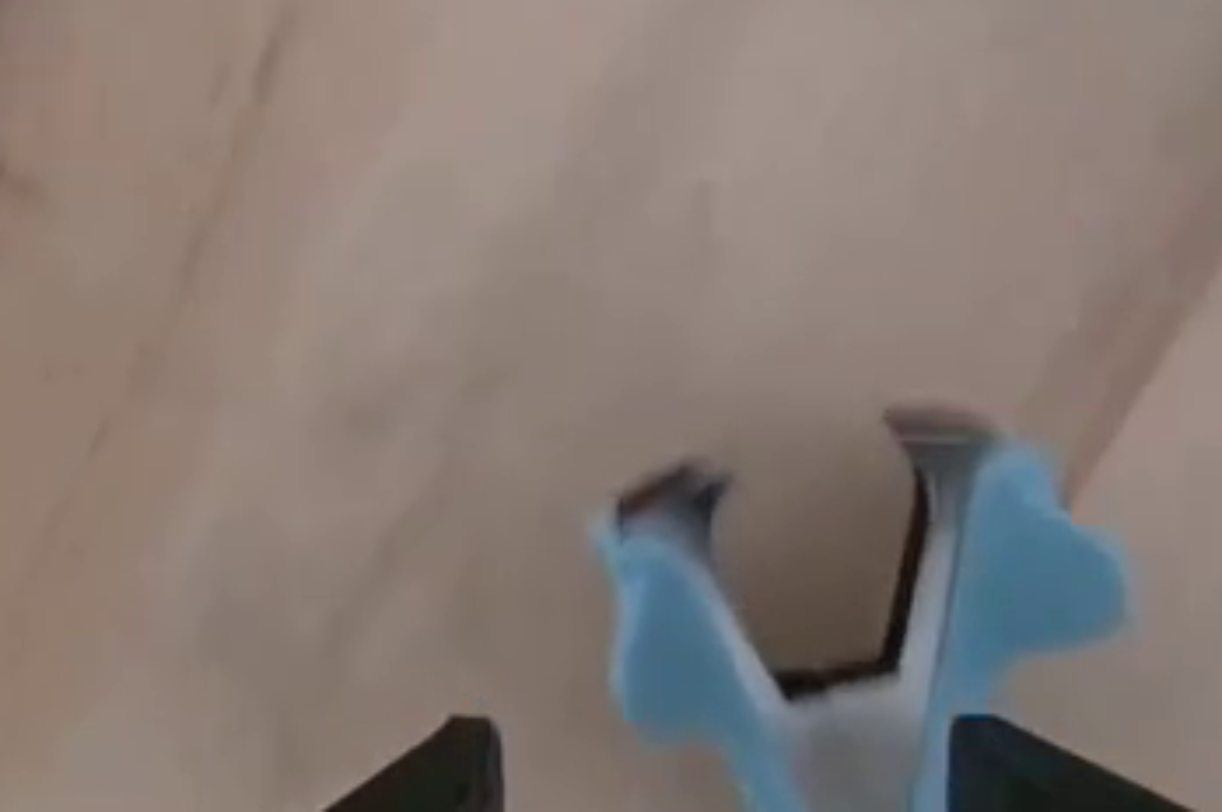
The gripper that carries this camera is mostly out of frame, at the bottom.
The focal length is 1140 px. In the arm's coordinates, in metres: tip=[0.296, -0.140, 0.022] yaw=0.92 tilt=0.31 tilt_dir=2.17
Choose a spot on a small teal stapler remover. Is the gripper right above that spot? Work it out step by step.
Small teal stapler remover: pixel (828, 736)
Where the gripper would land: (726, 762)
Gap right in the image: about 0.010 m
Gap up in the image: about 0.001 m
Image right, in the arm's axes = (cos(yaw), sin(yaw)) = (cos(0.92), sin(0.92)) = (0.606, 0.796)
Image up, in the arm's axes = (-sin(yaw), cos(yaw)) = (-0.796, 0.606)
Move = gap right * image right + gap up * image up = 0.010 * (0.606, 0.796) + 0.001 * (-0.796, 0.606) = (0.005, 0.009) m
New position = tip + move = (0.296, -0.140) + (0.005, 0.009) = (0.301, -0.131) m
Distance to move = sqrt(0.005^2 + 0.009^2) = 0.010 m
Lined up (within 0.02 m)? 0.010 < 0.02, so yes
